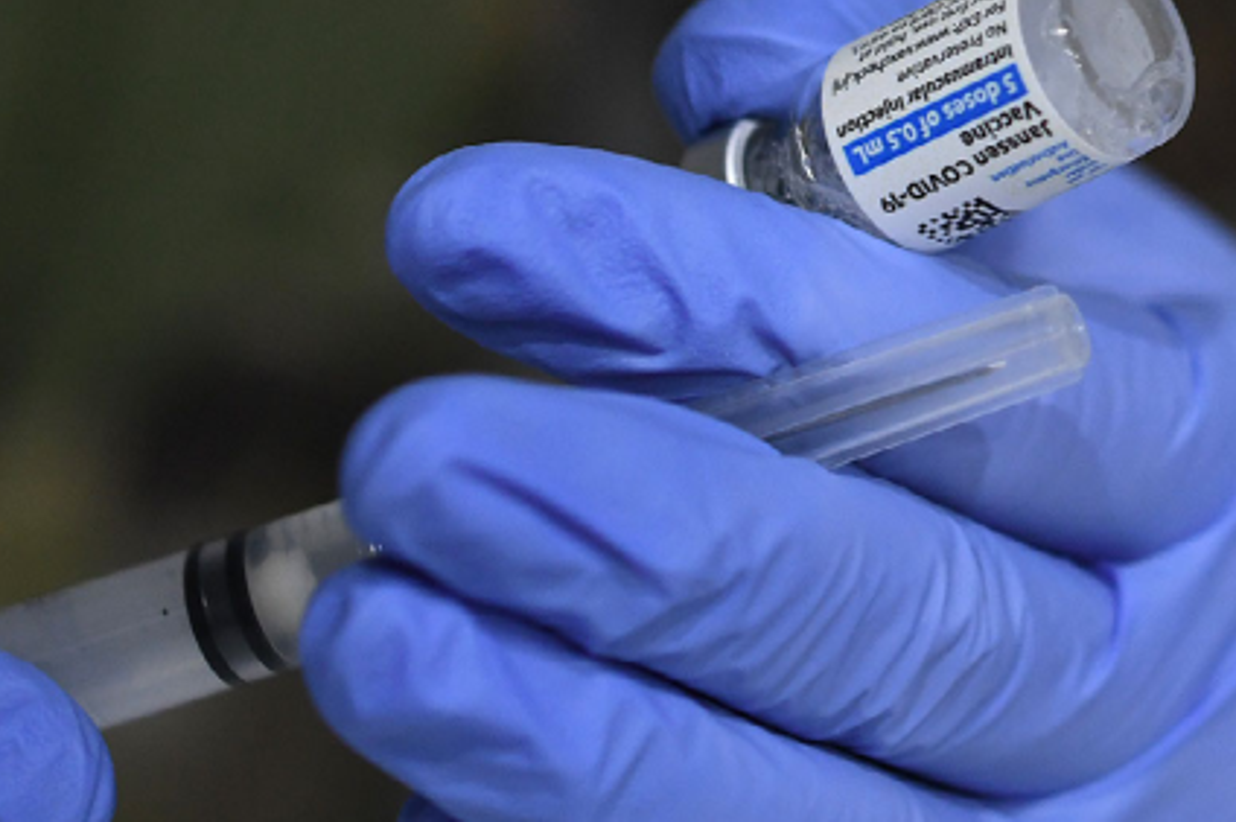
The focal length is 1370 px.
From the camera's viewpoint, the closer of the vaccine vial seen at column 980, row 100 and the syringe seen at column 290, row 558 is the vaccine vial.
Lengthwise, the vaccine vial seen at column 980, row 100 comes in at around 0.03 metres.
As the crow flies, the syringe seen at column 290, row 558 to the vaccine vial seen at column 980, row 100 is 0.06 metres.
